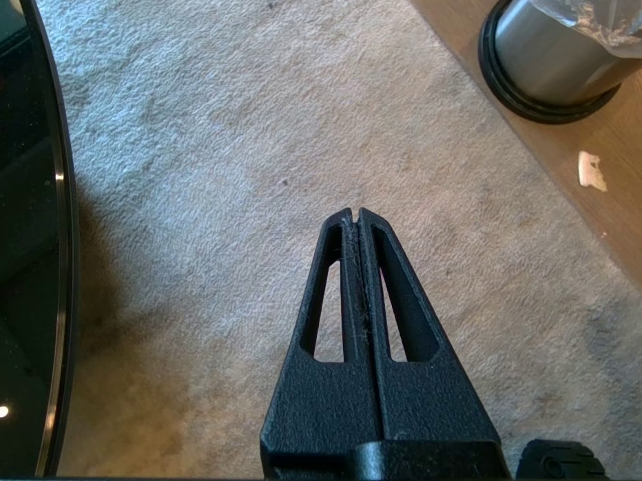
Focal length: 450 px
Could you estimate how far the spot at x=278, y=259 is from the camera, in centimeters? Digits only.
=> 65.5
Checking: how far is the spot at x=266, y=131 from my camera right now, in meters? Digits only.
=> 0.678
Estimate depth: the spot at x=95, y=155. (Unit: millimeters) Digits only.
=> 667
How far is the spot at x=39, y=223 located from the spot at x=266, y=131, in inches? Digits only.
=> 19.2
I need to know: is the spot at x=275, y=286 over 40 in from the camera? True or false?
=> false
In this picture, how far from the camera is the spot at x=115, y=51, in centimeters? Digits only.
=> 68.6
